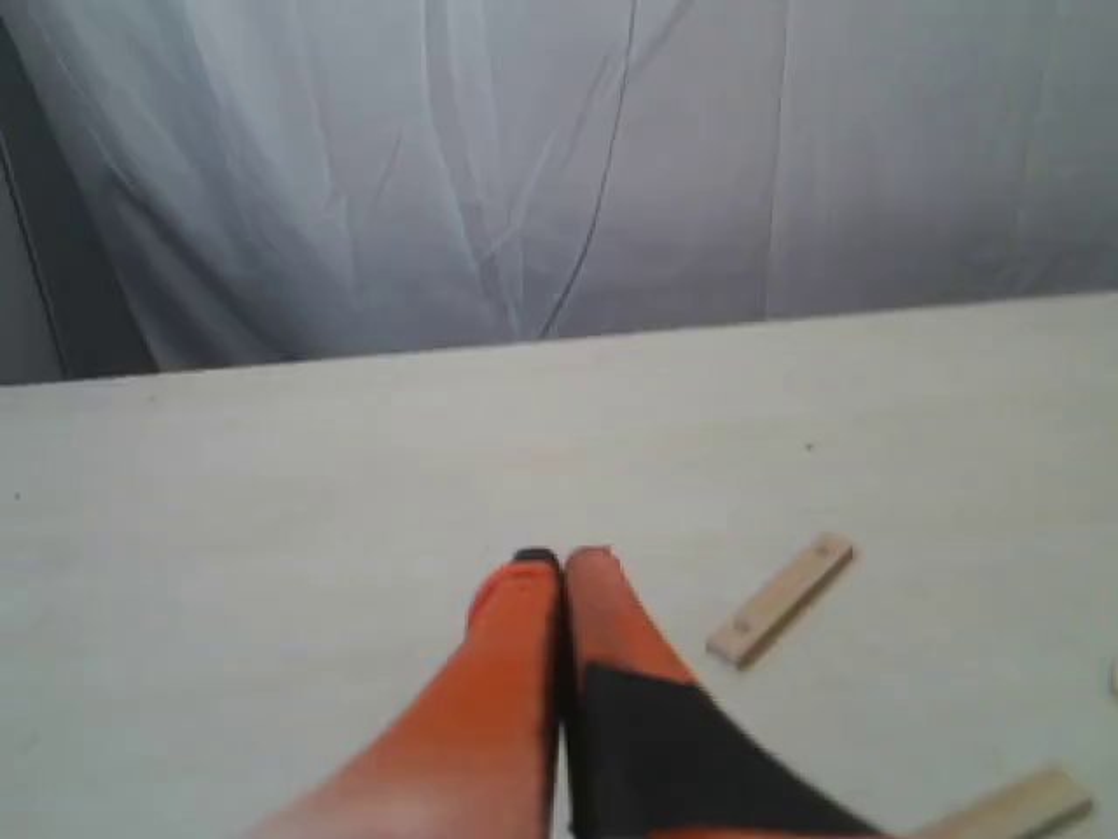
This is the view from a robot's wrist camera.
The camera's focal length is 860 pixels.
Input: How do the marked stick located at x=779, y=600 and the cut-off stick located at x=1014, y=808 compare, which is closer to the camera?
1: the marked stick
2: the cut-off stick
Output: 2: the cut-off stick
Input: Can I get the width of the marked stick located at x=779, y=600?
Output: 2.2 cm.
